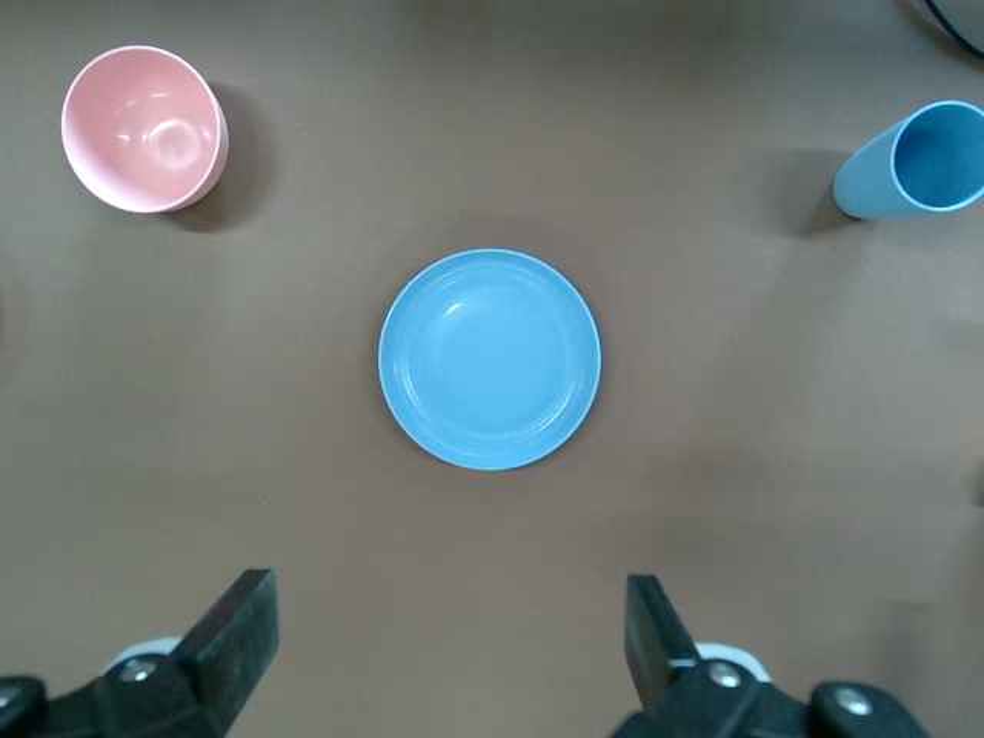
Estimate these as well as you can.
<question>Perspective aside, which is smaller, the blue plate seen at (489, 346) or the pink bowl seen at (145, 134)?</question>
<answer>pink bowl</answer>
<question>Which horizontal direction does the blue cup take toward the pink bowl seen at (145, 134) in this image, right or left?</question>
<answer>left</answer>
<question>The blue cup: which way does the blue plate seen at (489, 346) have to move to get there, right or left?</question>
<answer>right</answer>
